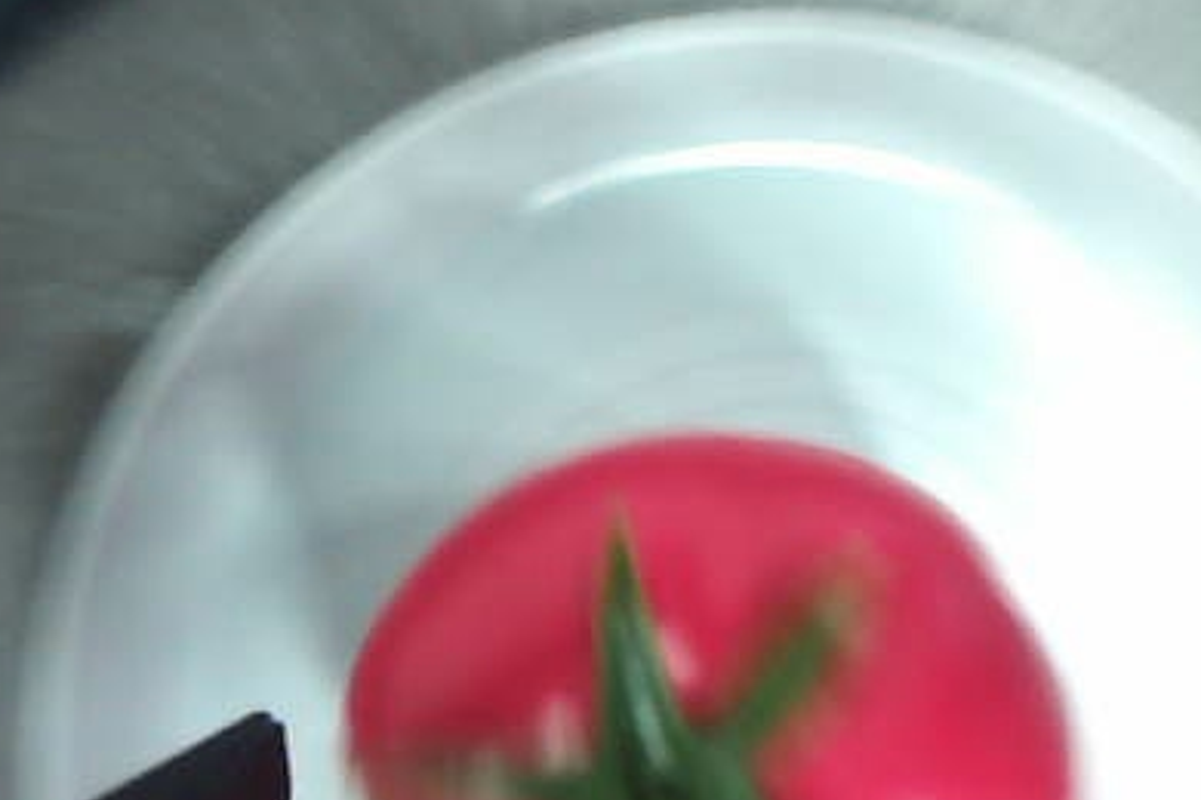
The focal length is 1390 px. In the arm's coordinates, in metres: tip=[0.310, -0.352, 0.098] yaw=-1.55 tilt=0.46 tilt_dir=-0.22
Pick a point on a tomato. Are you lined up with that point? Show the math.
Tomato: at (728, 773)
Going straight down, the gripper lands at: (803, 720)
Gap right in the picture: about -0.007 m
Gap up in the picture: about -0.005 m
Picture right, in the arm's axes = (cos(yaw), sin(yaw)) = (cos(-1.55), sin(-1.55)) = (0.021, -1.000)
Picture up, in the arm's axes = (-sin(yaw), cos(yaw)) = (1.000, 0.021)
Move = gap right * picture right + gap up * picture up = -0.007 * (0.021, -1.000) + (-0.005) * (1.000, 0.021) = (-0.005, 0.007) m
Goal = tip + move = (0.310, -0.352) + (-0.005, 0.007) = (0.305, -0.345) m
Distance to move = sqrt((-0.005)^2 + 0.007^2) = 0.009 m
Lined up (within 0.02 m)? 0.009 < 0.02, so yes
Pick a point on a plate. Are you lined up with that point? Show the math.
Plate: at (1190, 343)
Going straight down, the gripper lands at: (803, 720)
Gap right in the picture: about 0.061 m
Gap up in the picture: about 0.045 m
Picture right, in the arm's axes = (cos(yaw), sin(yaw)) = (cos(-1.55), sin(-1.55)) = (0.021, -1.000)
Picture up, in the arm's axes = (-sin(yaw), cos(yaw)) = (1.000, 0.021)
Move = gap right * picture right + gap up * picture up = 0.061 * (0.021, -1.000) + 0.045 * (1.000, 0.021) = (0.046, -0.060) m
Goal = tip + move = (0.310, -0.352) + (0.046, -0.060) = (0.356, -0.412) m
Distance to move = sqrt(0.046^2 + (-0.060)^2) = 0.076 m
Lined up (within 0.02 m)? 0.076 >= 0.02, so no
